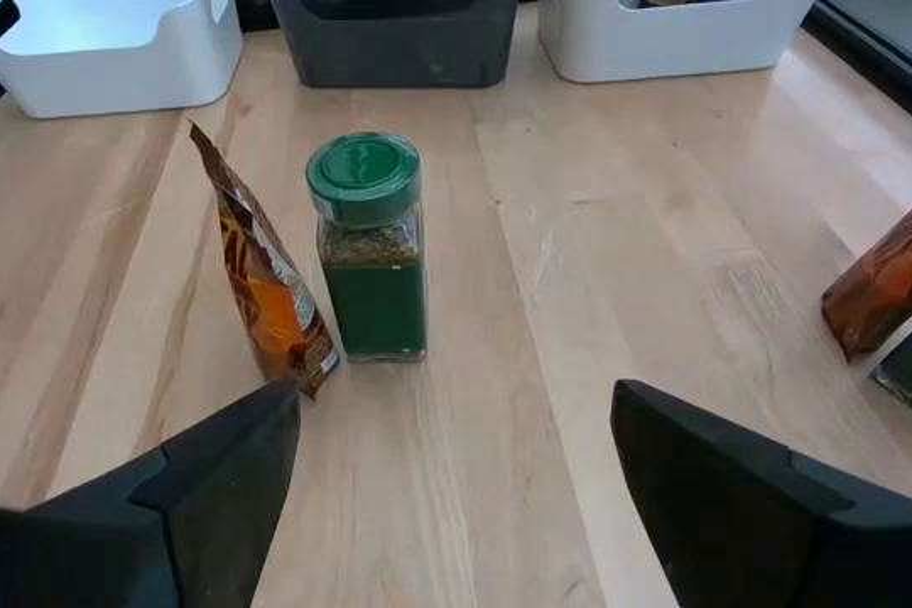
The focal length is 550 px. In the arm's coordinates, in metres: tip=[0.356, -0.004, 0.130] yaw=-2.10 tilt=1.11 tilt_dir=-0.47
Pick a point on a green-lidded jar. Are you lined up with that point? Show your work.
Green-lidded jar: pixel (365, 245)
Where the gripper would land, going straight down: (475, 595)
Error right in the picture ~ -0.033 m
Error up in the picture ~ 0.106 m
Picture right, in the arm's axes = (cos(yaw), sin(yaw)) = (cos(-2.10), sin(-2.10)) = (-0.505, -0.863)
Picture up, in the arm's axes = (-sin(yaw), cos(yaw)) = (0.863, -0.505)
Move = error right * picture right + error up * picture up = -0.033 * (-0.505, -0.863) + 0.106 * (0.863, -0.505) = (0.108, -0.025) m
Goal = tip + move = (0.356, -0.004) + (0.108, -0.025) = (0.464, -0.029) m
Length of the move = sqrt(0.108**2 + (-0.025)**2) = 0.111 m
Lined up (within 0.02 m)? 0.111 >= 0.02, so no
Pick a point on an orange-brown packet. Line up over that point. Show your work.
Orange-brown packet: pixel (267, 289)
Where the gripper would land, going straight down: (475, 595)
Error right in the picture ~ -0.071 m
Error up in the picture ~ 0.087 m
Picture right, in the arm's axes = (cos(yaw), sin(yaw)) = (cos(-2.10), sin(-2.10)) = (-0.505, -0.863)
Picture up, in the arm's axes = (-sin(yaw), cos(yaw)) = (0.863, -0.505)
Move = error right * picture right + error up * picture up = -0.071 * (-0.505, -0.863) + 0.087 * (0.863, -0.505) = (0.111, 0.017) m
Goal = tip + move = (0.356, -0.004) + (0.111, 0.017) = (0.467, 0.013) m
Length of the move = sqrt(0.111**2 + 0.017**2) = 0.112 m
Lined up before moving (within 0.02 m)? 0.112 >= 0.02, so no
